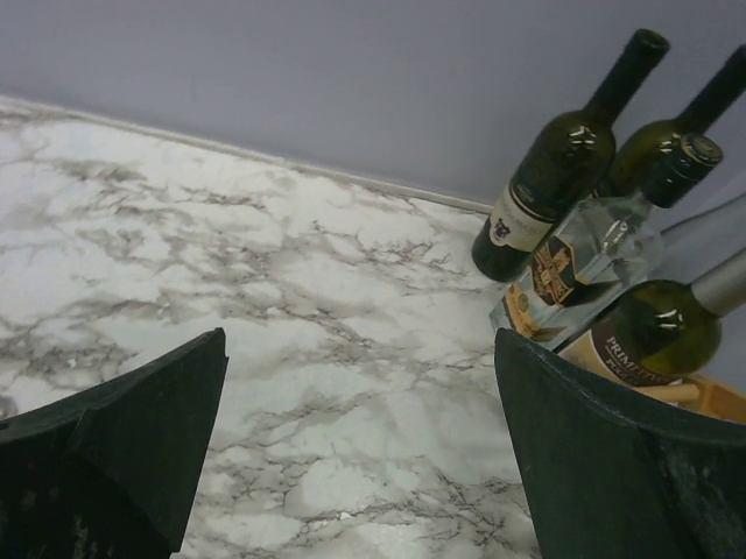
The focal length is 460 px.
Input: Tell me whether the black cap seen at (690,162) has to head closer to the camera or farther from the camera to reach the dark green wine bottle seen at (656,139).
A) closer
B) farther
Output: B
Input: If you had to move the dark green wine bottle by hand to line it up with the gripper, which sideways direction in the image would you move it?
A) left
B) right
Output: A
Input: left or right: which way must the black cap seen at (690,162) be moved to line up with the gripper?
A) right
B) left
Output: B
